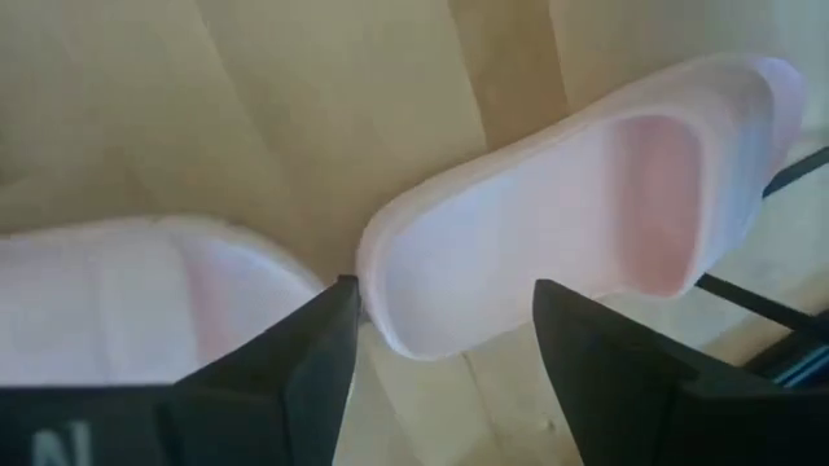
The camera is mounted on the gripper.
Moving forward 10 inches along where it's aimed, does the hand stay short of the shelf-side slide at (583, 194)? Return a boolean.
false
If I wanted my jaws lined up with the shelf-side slide at (583, 194), how far would I slide sideways (inches)? Tell me briefly.
Close to 3.0 inches right.
